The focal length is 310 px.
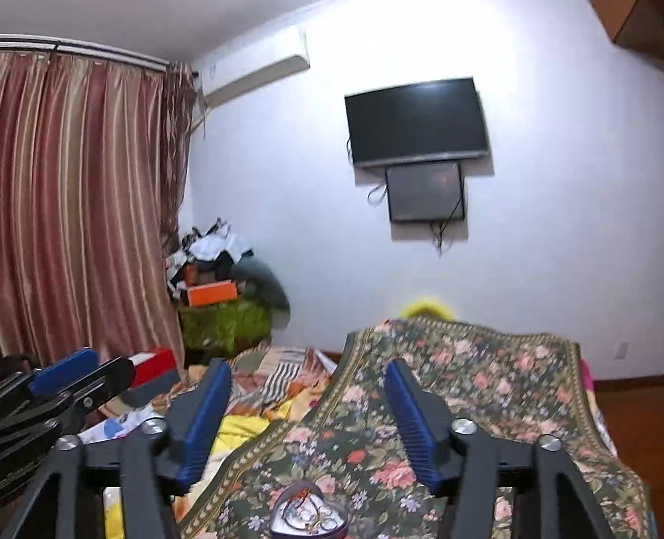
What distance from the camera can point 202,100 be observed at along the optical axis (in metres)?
2.060

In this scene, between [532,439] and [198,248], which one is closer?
[532,439]

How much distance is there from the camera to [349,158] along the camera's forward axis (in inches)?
66.44

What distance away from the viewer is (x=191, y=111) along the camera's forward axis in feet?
6.813

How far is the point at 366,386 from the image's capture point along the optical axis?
740 mm

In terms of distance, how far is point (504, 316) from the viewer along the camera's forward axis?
4.766 feet

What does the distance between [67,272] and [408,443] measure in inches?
73.75

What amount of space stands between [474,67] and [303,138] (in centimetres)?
111.3

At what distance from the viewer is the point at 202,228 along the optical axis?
211.7cm

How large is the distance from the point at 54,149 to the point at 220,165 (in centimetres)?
119.8

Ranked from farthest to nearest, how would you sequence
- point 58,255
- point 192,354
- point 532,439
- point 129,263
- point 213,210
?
point 213,210 → point 192,354 → point 129,263 → point 58,255 → point 532,439

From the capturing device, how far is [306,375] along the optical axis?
115.9 centimetres

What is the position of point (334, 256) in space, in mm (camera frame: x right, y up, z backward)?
(13, 76, -1812)

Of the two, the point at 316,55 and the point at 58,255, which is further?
the point at 316,55

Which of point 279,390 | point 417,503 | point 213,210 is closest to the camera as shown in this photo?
point 417,503

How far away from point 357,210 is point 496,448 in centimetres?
169.7

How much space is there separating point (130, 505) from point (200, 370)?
119.0cm

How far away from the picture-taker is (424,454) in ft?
0.235

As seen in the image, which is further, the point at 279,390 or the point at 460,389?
the point at 279,390

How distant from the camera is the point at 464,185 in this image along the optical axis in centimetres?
145.4

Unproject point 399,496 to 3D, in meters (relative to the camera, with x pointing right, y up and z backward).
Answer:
(0.099, -0.300, -0.329)

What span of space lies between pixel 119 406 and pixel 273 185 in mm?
1535

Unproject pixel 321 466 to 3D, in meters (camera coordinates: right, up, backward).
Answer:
(-0.011, -0.309, -0.420)
